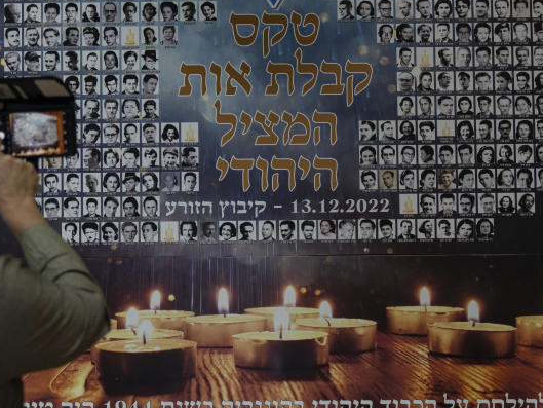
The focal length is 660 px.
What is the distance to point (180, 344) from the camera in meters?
2.48

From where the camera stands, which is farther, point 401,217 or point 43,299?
point 401,217

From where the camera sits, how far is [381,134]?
2530mm

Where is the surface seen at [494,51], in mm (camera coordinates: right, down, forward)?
(845, -581, 2556)

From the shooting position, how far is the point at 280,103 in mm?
2491

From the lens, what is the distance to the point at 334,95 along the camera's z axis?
2509 mm

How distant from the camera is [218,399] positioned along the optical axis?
249cm

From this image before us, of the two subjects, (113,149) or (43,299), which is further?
(113,149)

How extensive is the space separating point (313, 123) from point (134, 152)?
0.69 meters

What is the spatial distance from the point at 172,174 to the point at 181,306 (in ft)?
1.64

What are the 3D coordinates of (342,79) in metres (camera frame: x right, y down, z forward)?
(0.27, -0.47, 2.51)

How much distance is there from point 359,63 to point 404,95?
21 cm

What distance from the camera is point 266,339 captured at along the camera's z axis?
250 centimetres

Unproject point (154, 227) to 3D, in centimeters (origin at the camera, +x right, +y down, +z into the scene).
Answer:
(-44, 9, 247)

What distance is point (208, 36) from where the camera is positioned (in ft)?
8.11

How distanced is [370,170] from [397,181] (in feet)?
0.37

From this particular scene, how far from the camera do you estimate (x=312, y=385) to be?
253 centimetres

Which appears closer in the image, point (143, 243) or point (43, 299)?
point (43, 299)

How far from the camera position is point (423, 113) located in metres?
2.55

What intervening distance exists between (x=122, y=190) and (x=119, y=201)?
44mm

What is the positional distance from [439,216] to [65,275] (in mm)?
1685
